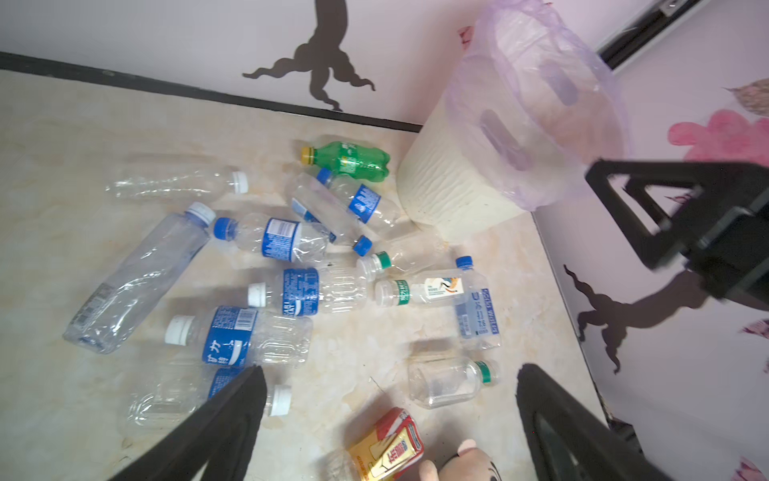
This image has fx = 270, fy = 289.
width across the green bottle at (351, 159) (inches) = 2.0
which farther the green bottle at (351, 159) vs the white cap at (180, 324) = green bottle
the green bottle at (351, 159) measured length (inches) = 6.0
